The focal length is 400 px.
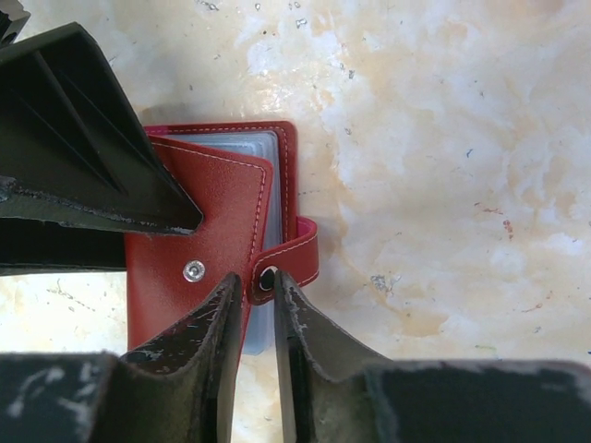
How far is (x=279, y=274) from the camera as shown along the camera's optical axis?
13.9 centimetres

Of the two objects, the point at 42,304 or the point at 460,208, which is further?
the point at 42,304

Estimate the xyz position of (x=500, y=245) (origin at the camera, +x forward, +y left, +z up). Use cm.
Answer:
(16.8, -8.4, -1.0)

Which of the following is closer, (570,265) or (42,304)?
(570,265)

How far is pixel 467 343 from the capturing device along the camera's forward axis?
18.3cm

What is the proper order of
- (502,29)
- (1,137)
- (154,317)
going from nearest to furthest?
(1,137) → (502,29) → (154,317)

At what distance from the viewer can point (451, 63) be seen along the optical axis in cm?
15.4

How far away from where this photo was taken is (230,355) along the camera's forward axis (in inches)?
3.59

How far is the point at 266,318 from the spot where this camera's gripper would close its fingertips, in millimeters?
37

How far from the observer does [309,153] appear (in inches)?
6.78

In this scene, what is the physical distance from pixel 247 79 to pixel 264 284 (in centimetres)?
8.6

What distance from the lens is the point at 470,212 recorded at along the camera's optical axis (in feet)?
0.548

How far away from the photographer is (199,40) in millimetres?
167

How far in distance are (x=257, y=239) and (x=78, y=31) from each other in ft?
0.299

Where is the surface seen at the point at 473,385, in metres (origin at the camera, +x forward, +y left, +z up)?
(0.033, -0.014, -0.013)

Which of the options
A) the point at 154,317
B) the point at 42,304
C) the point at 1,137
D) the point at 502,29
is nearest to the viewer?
the point at 1,137

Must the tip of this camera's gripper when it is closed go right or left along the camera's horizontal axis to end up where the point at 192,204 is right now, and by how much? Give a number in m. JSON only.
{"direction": "left", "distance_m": 0.026}

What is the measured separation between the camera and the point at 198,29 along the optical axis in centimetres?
16.6

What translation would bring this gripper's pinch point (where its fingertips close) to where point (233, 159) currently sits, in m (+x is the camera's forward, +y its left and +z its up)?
(0.003, 0.009, 0.045)

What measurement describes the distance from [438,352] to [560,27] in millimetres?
137

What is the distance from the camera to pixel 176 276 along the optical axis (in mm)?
163

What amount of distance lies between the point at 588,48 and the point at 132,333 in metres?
0.211

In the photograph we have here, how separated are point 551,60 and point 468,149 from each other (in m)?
0.040

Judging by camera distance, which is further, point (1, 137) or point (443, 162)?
point (443, 162)

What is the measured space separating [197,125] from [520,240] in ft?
0.471

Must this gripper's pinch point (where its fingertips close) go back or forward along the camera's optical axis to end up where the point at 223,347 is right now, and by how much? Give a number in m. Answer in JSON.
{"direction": "back", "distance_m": 0.066}

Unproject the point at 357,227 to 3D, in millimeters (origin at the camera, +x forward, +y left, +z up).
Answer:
(177, -27, -3)
